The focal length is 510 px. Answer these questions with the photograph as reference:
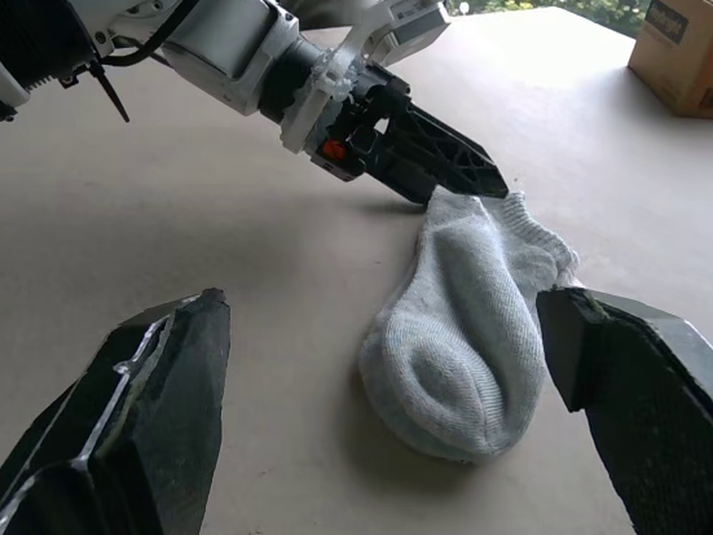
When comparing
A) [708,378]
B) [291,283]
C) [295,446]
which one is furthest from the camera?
[291,283]

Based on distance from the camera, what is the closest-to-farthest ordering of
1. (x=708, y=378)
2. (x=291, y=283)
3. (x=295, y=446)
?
(x=708, y=378)
(x=295, y=446)
(x=291, y=283)

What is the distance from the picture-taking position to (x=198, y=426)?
0.08m

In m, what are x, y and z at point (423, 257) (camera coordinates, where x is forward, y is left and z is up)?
(0.279, -0.037, 0.006)

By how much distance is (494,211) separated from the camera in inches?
12.31

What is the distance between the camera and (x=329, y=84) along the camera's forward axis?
0.28 metres

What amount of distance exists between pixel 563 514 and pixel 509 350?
0.208 feet

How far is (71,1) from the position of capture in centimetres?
23.0

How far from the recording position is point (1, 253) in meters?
0.29

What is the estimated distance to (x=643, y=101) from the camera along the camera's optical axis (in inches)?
18.26

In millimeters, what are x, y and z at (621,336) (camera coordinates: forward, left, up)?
(79, -41, -11)

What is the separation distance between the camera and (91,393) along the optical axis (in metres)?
0.06

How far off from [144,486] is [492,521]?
15.3cm

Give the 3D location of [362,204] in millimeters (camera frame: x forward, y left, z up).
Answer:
(329, -4, 41)

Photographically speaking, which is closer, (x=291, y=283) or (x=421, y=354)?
(x=421, y=354)

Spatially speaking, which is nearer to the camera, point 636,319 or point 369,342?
point 636,319

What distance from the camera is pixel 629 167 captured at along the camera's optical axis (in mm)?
369

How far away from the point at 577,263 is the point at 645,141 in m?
0.19

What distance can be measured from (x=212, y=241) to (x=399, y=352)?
14.4cm

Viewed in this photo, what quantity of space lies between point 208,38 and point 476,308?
0.20 metres

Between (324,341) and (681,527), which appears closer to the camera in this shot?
(681,527)

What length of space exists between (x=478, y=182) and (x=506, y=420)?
0.469ft

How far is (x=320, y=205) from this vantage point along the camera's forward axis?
32.9cm
